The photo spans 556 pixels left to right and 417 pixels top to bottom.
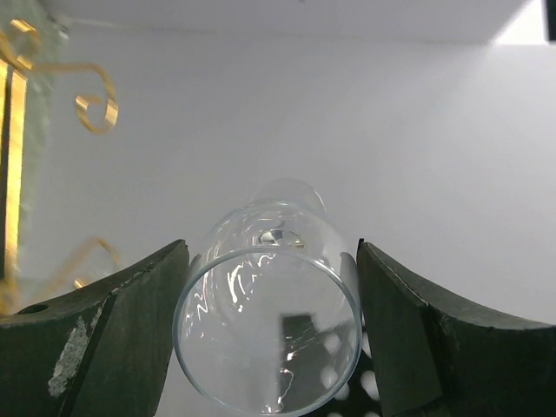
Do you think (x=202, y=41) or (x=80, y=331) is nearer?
(x=80, y=331)

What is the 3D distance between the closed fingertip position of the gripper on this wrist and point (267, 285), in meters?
0.026

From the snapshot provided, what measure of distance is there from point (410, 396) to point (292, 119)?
63.0 cm

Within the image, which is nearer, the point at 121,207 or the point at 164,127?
the point at 121,207

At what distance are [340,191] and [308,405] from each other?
52.3 centimetres

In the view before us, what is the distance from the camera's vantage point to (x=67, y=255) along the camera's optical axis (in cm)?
58.8

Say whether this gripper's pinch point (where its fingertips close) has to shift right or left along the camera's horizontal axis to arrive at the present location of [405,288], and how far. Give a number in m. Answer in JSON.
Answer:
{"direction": "right", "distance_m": 0.037}

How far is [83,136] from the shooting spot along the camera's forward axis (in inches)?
25.06

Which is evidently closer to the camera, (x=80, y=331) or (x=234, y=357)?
(x=80, y=331)

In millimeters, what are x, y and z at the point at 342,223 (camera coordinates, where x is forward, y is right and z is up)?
(622, 106, -31)

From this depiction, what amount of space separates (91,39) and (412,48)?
666 mm

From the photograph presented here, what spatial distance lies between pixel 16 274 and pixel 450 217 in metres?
0.770

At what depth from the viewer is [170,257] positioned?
123 mm

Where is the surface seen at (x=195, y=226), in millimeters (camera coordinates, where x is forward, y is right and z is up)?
(618, -160, -36)

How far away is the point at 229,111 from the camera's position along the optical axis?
673mm

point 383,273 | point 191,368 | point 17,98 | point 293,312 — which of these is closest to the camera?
point 383,273

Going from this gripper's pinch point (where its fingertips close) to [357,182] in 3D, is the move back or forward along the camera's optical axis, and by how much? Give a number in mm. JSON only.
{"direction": "forward", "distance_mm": 495}

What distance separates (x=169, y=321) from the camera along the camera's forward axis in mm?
125

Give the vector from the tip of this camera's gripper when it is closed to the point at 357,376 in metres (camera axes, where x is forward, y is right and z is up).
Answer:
(0.242, 0.089, -0.177)

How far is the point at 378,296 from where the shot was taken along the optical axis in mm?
111

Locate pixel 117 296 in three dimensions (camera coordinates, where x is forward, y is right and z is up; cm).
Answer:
(8.6, -4.2, -2.3)

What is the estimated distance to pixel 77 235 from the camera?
0.597 metres

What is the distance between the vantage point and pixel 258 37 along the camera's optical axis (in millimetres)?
715

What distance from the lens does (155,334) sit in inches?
4.30

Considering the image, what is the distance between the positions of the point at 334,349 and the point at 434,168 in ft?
1.968

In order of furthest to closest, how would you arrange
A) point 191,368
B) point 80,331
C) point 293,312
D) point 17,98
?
point 17,98
point 293,312
point 191,368
point 80,331

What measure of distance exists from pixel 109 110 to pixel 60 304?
67.1cm
